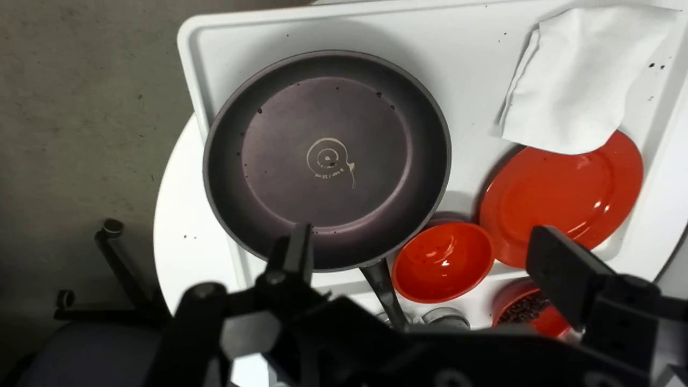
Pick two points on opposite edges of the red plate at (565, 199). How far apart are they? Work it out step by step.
Physical size ≈ 26.9 cm
Edges: (478, 221), (643, 173)
Apparent size = √((643 − 478)² + (221 − 173)²) = 172 px
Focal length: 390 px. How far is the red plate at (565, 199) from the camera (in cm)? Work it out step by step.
Depth = focal length × physical size / apparent size = 390 × 26.9 / 172 = 61.0 cm
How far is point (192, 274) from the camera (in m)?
0.63
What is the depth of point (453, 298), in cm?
64.6
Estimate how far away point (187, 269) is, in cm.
62.3
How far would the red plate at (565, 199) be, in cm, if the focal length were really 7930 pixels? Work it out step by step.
Depth = focal length × physical size / apparent size = 7930 × 26.9 / 172 = 1240.2 cm
